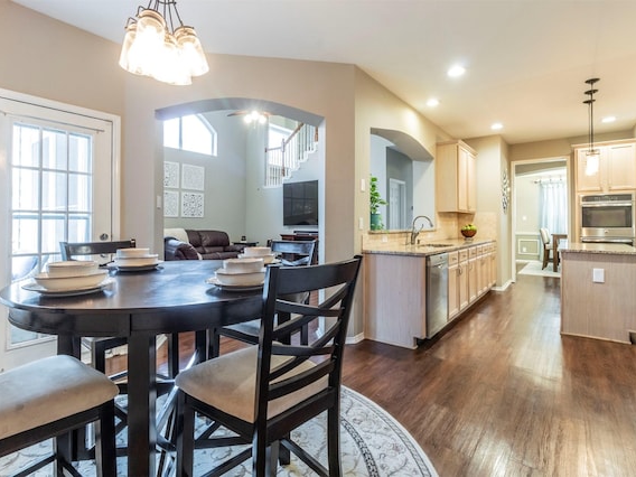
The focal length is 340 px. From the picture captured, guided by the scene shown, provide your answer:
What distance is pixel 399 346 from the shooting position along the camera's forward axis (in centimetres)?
312

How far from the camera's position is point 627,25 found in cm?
259

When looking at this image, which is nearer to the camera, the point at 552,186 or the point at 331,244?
the point at 331,244

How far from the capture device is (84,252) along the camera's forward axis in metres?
2.01

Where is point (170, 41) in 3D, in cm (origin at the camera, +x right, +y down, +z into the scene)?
(-69, -92, 158)

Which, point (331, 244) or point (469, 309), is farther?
point (469, 309)

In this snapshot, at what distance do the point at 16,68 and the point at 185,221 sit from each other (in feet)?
20.2

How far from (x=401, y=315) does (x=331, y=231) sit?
102 centimetres

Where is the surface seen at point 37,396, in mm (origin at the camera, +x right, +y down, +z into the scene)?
(-861, 486, 1033)

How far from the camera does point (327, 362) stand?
1.26 meters

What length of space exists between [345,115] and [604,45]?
225 centimetres

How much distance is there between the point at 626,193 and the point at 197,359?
20.1 ft

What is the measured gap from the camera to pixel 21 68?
7.75 feet

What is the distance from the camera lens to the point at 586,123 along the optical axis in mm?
5113

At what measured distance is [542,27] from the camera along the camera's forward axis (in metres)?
2.61

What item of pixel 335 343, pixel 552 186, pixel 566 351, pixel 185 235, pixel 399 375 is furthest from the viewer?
pixel 552 186

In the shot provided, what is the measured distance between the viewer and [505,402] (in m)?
2.11

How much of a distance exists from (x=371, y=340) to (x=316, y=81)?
8.31ft

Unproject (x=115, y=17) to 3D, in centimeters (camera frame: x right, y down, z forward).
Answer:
(-147, -161, 245)

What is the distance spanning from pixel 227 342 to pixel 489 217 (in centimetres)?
485

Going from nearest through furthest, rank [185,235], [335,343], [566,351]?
[335,343] < [566,351] < [185,235]

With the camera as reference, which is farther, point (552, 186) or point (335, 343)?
point (552, 186)

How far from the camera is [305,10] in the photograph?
2379mm
